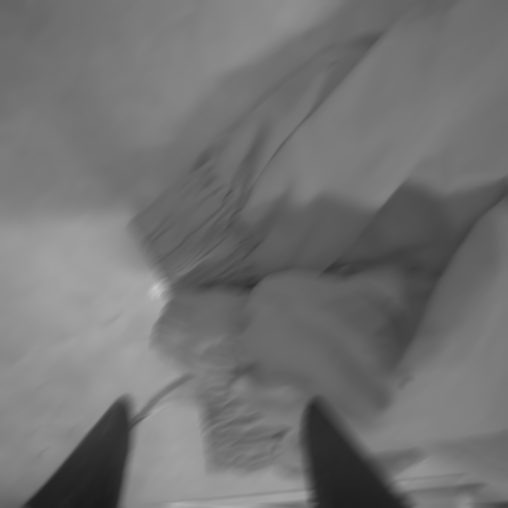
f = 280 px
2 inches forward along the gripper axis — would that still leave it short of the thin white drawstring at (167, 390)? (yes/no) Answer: yes
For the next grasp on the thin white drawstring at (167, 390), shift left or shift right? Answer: left
